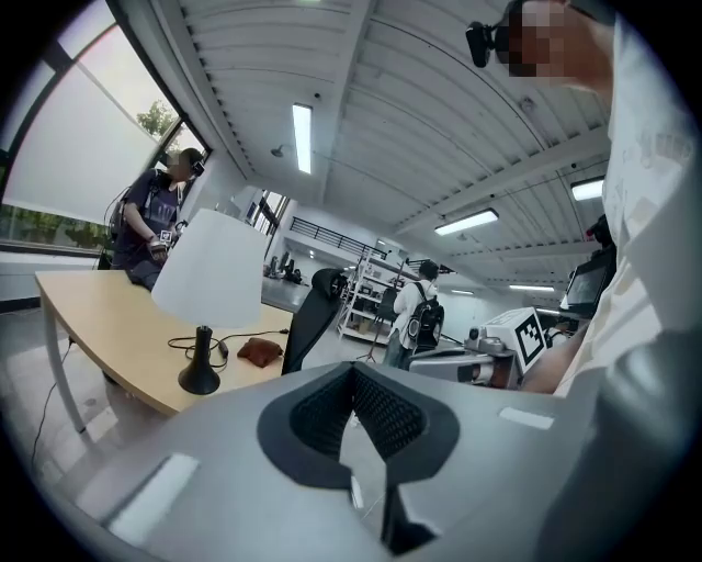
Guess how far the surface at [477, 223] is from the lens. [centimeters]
194.1
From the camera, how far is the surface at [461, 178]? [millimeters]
1719
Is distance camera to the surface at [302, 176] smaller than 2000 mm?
No.
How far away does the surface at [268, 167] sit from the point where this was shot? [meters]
2.899
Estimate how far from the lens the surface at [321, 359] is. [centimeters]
219.5
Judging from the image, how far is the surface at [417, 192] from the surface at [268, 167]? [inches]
119.9
